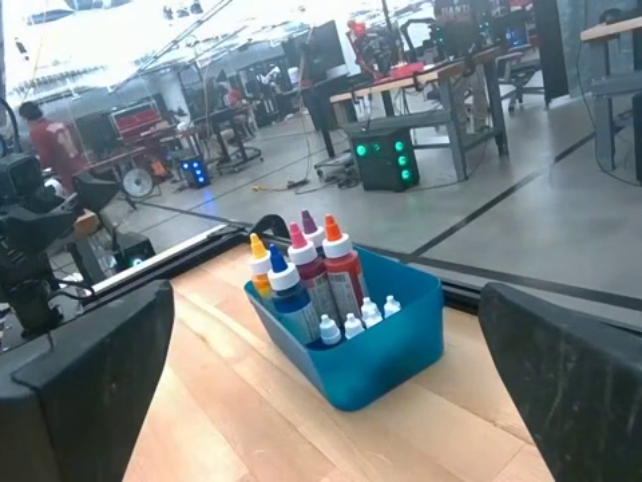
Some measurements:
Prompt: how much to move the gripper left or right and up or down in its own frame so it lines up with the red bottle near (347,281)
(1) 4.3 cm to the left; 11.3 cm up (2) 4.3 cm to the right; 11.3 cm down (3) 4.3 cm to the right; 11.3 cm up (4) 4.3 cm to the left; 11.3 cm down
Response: (2)

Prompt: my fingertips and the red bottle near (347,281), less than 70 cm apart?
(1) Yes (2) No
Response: (1)

